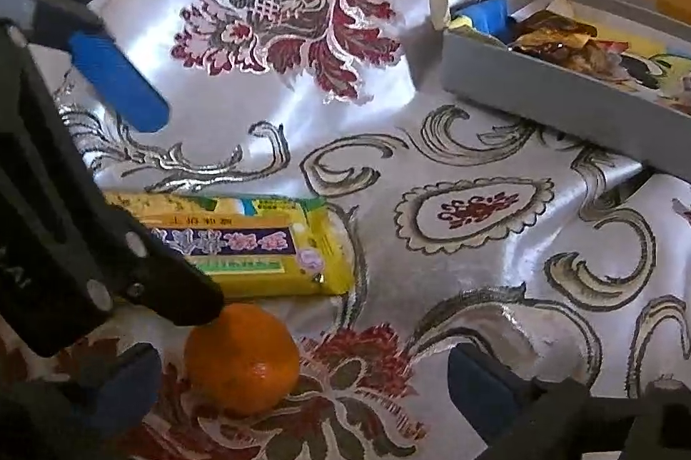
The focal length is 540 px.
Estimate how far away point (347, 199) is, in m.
0.237
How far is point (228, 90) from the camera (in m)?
0.277
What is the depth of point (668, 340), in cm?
16.4
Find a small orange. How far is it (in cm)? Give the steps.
Location: (241, 360)
Opposite edges: (200, 391), (287, 330)
Apparent size = √((287 − 200)² + (391 − 330)²) = 106 px
True size ≈ 3.4 cm
Depth = focal length × true size ÷ apparent size = 540 × 3.4 ÷ 106 = 17.3 cm
